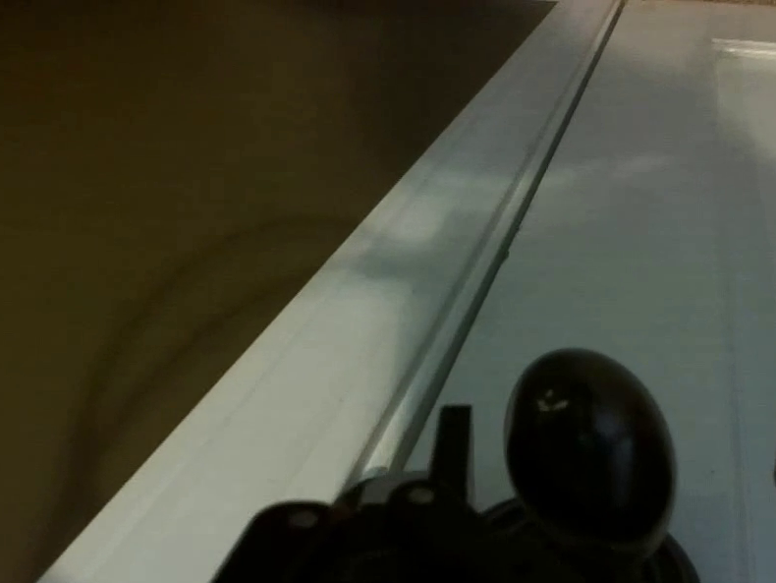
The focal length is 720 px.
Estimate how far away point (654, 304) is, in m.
0.328
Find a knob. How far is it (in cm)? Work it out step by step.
Location: (589, 452)
Opposite edges: (541, 358), (642, 560)
Apparent size = √((642 − 541)² + (560 − 358)²) = 226 px
Actual size ≈ 5.0 cm
Distance = focal length × actual size / apparent size = 720 × 5.0 / 226 = 15.9 cm
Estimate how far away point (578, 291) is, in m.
0.333
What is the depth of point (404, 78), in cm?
58.7
